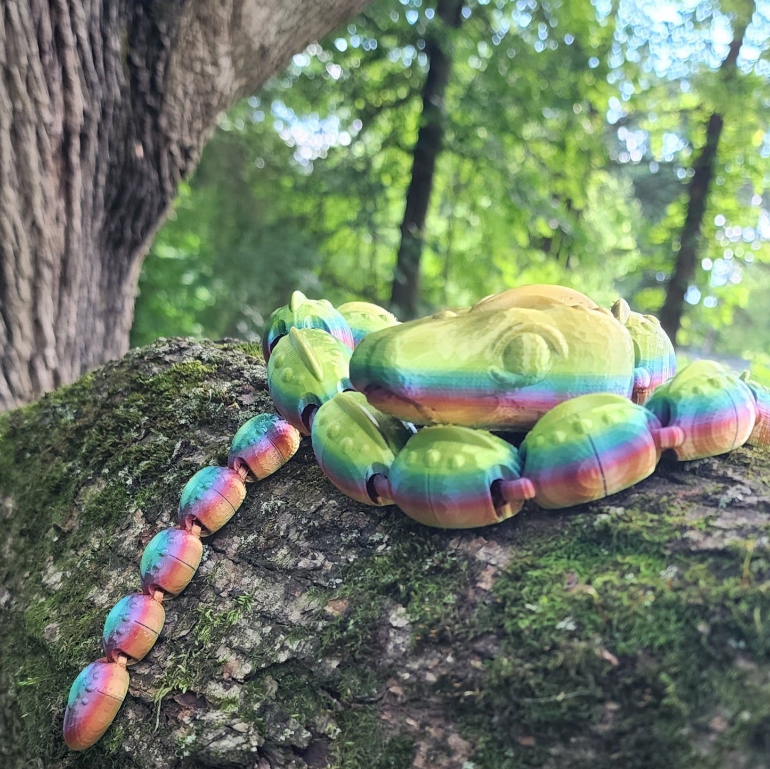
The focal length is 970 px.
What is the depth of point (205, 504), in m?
0.256
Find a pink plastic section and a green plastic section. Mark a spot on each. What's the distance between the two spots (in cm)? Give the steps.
Pink plastic section: pixel (94, 703), depth ~ 23.4 cm
Green plastic section: pixel (356, 442), depth ~ 23.2 cm
Offset in the image plane ~ 9.0 cm
Depth offset = 23.4 - 23.2 = 0.2 cm
Straight-line distance = sqrt(offset in the image plane**2 + depth offset**2) = sqrt(9.0**2 + 0.2**2) = 9.0 cm
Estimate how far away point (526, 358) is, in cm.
21.9
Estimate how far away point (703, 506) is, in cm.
21.7
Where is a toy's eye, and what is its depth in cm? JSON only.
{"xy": [527, 355], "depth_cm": 21.9}
